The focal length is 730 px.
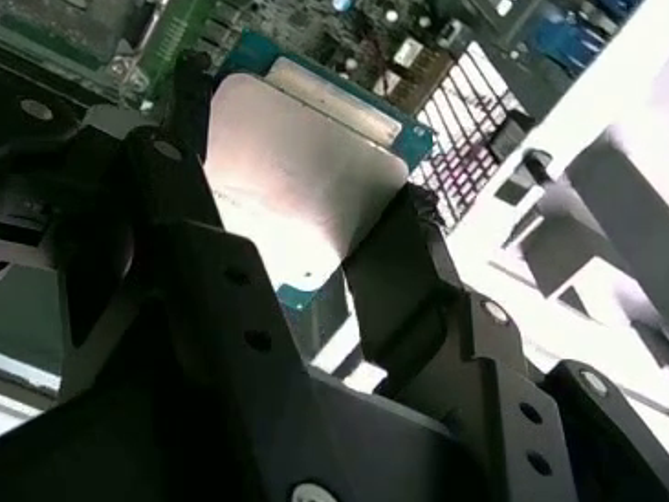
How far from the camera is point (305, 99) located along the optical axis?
13.9cm

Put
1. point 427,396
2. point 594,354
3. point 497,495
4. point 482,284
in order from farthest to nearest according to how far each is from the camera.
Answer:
point 594,354
point 482,284
point 427,396
point 497,495

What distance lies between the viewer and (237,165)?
14.3 cm

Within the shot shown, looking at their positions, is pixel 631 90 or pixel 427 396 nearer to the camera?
pixel 427 396

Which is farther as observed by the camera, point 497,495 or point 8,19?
point 8,19

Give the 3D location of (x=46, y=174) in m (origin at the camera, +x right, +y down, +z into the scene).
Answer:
(-0.040, -0.010, 0.096)

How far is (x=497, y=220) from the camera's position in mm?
233

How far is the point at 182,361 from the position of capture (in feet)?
0.251

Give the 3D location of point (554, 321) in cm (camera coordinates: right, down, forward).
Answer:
(13.9, 4.4, 49.2)

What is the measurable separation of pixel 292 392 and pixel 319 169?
0.256 ft

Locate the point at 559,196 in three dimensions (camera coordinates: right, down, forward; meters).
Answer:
(0.126, -0.031, 0.429)

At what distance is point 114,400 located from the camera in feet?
0.233

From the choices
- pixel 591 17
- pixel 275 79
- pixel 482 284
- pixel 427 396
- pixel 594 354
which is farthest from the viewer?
pixel 594 354

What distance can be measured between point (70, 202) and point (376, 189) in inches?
2.68

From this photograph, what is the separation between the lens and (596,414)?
0.111 m

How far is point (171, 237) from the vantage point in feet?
0.284

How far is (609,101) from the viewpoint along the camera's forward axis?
212 millimetres

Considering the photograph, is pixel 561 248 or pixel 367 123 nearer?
pixel 367 123

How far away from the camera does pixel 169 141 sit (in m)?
0.109

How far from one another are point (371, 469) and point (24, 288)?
0.256 metres

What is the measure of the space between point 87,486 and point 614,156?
1.285 ft

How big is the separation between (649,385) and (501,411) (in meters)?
0.485
